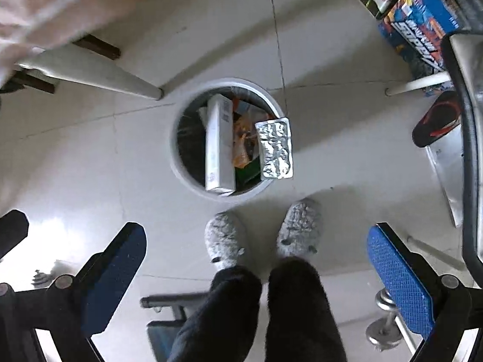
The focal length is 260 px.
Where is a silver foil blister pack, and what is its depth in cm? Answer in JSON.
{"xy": [275, 149], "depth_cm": 49.5}
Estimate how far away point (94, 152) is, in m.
0.835
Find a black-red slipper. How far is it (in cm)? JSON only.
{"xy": [437, 120], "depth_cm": 68.5}
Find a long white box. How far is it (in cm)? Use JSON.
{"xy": [219, 143], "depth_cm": 51.7}
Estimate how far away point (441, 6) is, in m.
0.397
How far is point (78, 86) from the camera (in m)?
0.846
